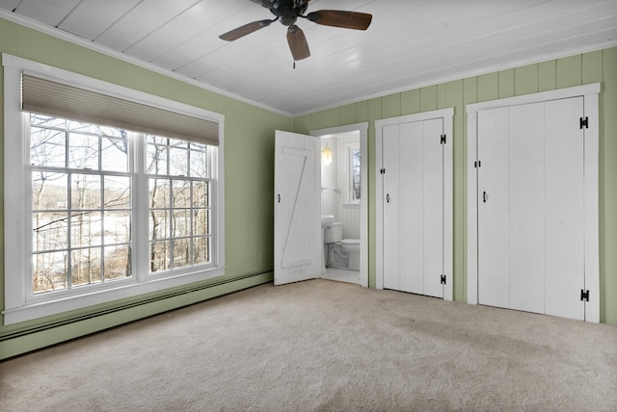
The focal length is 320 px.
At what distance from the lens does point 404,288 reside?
3.84 m

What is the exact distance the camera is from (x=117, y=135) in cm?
291

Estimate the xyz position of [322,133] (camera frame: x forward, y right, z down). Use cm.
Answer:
(459, 20, -105)

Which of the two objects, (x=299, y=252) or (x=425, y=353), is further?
(x=299, y=252)

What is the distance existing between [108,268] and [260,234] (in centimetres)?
186

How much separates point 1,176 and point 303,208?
309 cm

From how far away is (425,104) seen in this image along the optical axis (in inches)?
145

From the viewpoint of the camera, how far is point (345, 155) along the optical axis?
6.07m

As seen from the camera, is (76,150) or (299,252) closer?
(76,150)

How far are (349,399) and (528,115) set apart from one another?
3.03 metres

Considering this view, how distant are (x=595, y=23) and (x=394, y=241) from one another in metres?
2.62

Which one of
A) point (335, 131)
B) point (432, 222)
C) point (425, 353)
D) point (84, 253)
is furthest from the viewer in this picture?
point (335, 131)

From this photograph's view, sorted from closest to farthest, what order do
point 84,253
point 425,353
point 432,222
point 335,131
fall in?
point 425,353
point 84,253
point 432,222
point 335,131

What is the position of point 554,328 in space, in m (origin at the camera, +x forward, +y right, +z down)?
(2.68, 2.09, 1.04)

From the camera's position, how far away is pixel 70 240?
2605 mm

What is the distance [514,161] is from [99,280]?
13.3 ft

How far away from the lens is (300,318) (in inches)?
119

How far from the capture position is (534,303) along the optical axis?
10.1 feet

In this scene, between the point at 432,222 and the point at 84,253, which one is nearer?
the point at 84,253

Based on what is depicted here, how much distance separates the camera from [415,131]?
12.3 feet

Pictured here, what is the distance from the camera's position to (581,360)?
7.06 feet

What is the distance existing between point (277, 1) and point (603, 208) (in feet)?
10.4

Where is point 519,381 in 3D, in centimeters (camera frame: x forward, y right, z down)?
(191, 127, 106)
